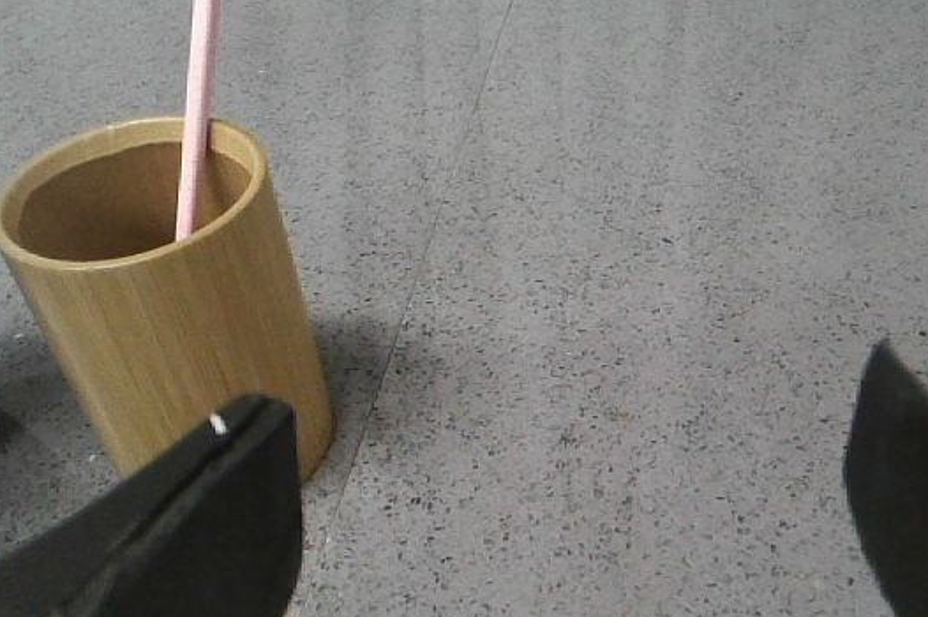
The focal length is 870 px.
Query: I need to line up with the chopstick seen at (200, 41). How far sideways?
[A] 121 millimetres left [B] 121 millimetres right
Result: A
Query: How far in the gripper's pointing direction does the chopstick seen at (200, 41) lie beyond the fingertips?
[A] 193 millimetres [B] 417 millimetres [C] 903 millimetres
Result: A
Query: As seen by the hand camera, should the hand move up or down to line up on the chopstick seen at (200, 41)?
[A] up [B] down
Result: A
